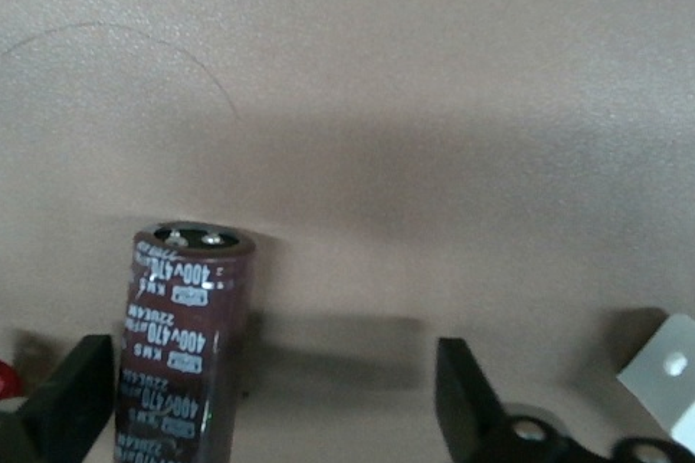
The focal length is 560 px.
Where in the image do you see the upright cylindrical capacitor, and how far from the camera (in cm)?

(180, 355), 12.8 cm

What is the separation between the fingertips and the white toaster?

I don't see any white toaster in this image.

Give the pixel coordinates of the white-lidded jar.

I'd need a view that shows the white-lidded jar, and this one doesn't.

